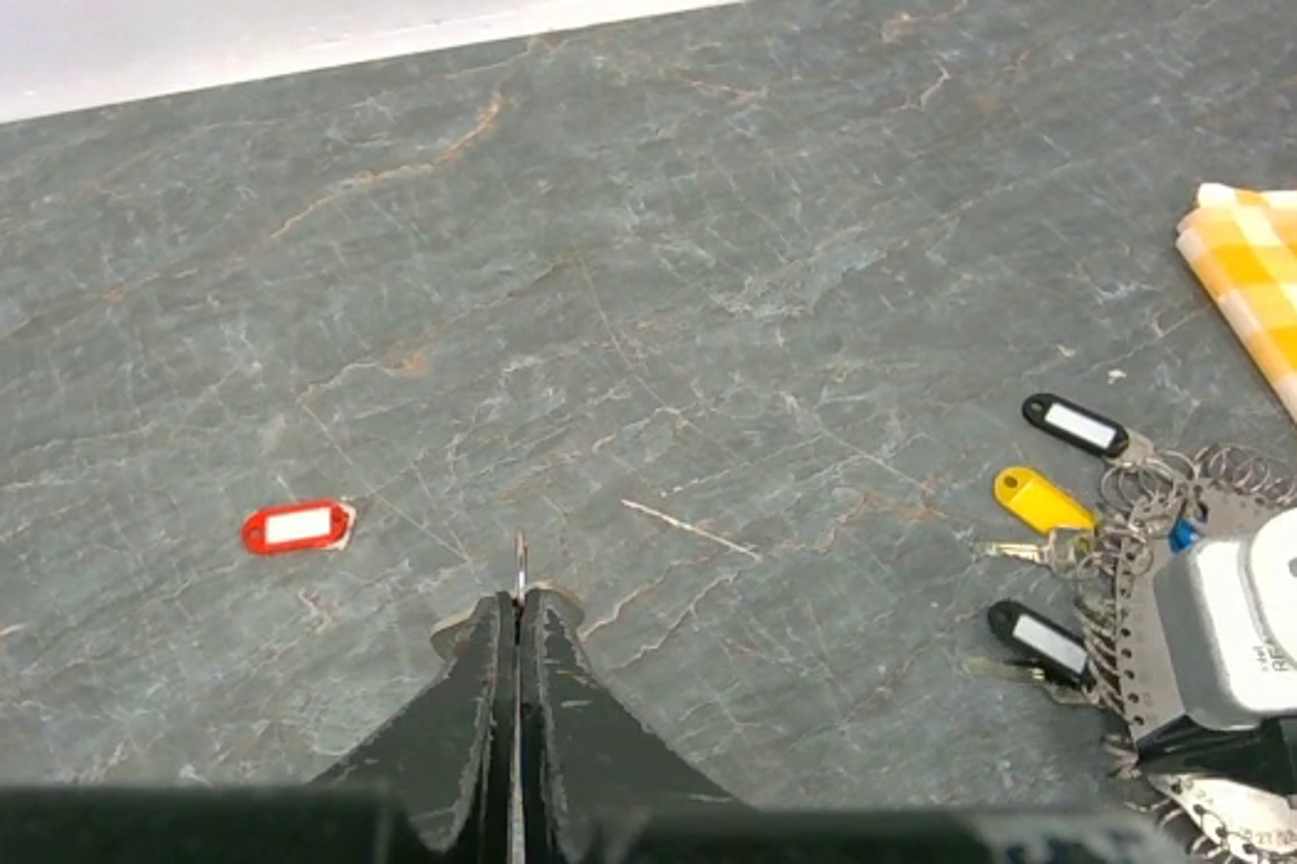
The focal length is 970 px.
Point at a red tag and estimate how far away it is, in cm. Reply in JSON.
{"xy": [315, 523], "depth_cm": 44.7}
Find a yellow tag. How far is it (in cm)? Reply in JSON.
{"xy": [1025, 493], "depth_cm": 43.6}
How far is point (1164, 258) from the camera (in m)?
0.510
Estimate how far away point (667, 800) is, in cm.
7.6
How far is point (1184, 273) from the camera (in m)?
0.504
